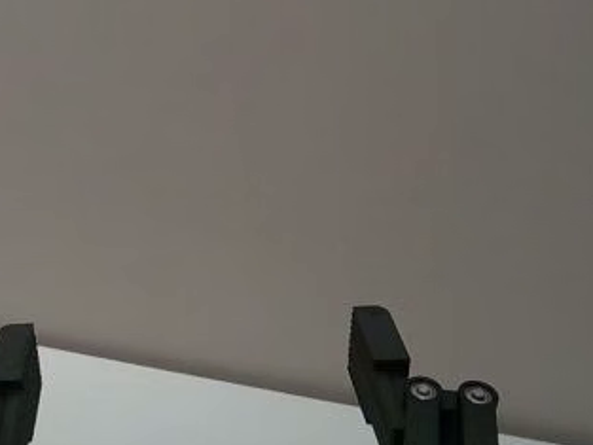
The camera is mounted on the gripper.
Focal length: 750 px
estimated 3D distance, point (144, 417) to point (539, 430) (millimetres) ... 227
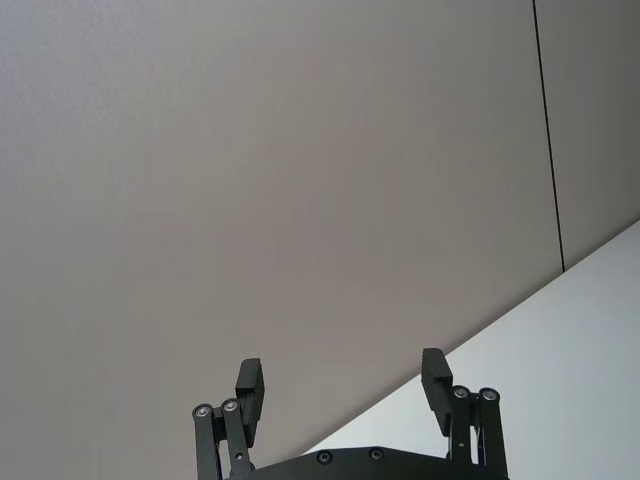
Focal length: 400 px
estimated 3D distance, point (560, 376) to point (406, 204) (millimetres) ... 214
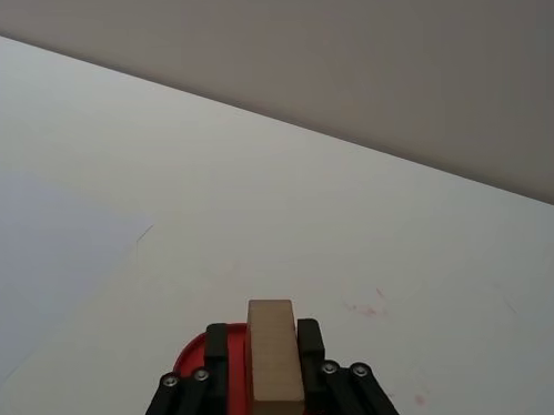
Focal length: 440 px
estimated 3D distance, point (240, 68) to point (214, 272) (millimetres) ... 225
